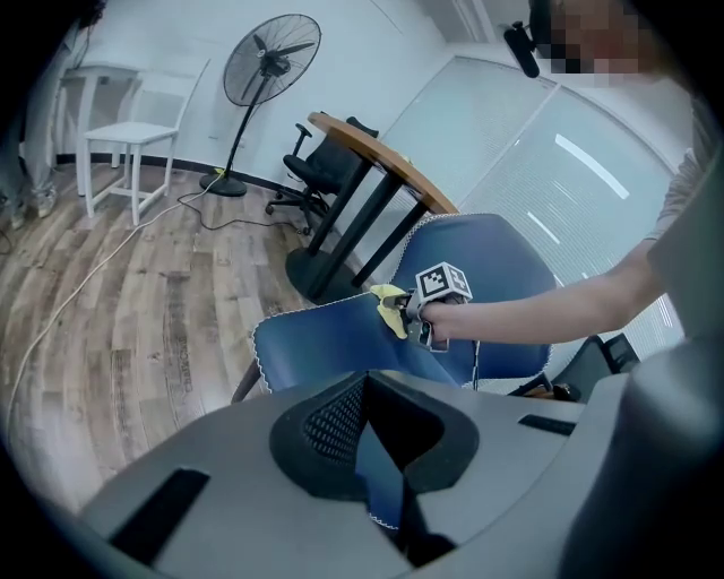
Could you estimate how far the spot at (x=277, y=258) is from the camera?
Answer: 95.0 cm
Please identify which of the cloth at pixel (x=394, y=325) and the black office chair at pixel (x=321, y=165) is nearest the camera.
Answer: The cloth
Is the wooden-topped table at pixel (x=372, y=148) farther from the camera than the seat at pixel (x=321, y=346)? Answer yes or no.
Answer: Yes
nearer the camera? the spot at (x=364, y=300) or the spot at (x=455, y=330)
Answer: The spot at (x=455, y=330)
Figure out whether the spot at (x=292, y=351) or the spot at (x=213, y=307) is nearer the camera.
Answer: The spot at (x=292, y=351)
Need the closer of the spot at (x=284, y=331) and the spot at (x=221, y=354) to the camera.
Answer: The spot at (x=284, y=331)
